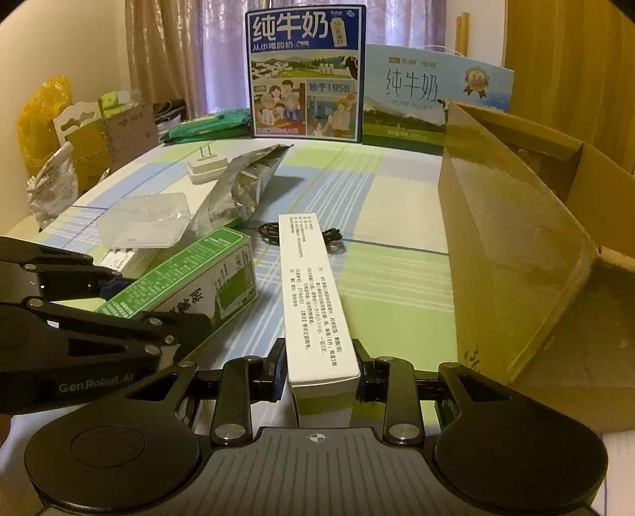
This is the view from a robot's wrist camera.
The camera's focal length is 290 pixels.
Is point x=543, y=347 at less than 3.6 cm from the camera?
Nope
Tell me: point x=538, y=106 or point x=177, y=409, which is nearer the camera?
Point x=177, y=409
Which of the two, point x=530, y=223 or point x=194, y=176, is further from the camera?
Point x=194, y=176
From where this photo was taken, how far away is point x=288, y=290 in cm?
11.9 cm
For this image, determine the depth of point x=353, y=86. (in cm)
45.5 cm
